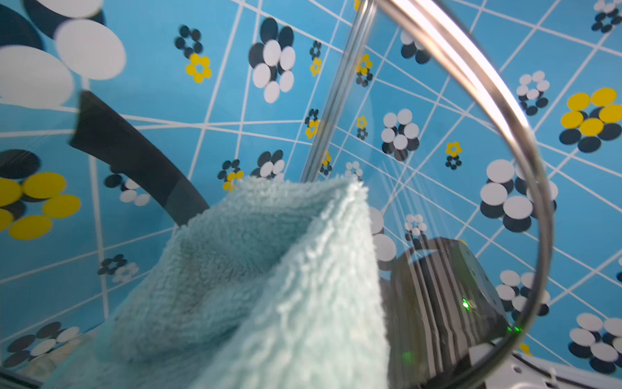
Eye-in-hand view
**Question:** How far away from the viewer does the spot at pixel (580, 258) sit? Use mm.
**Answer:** That's 431 millimeters.

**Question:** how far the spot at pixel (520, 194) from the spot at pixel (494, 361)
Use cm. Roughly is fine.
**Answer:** They're about 43 centimeters apart.

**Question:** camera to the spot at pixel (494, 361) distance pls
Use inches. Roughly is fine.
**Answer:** 7 inches, roughly.

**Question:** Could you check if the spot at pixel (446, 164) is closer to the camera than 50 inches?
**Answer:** yep

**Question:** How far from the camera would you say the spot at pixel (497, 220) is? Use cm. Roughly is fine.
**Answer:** About 49 centimeters.

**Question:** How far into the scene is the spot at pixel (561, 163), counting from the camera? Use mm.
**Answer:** It's about 415 millimeters away.

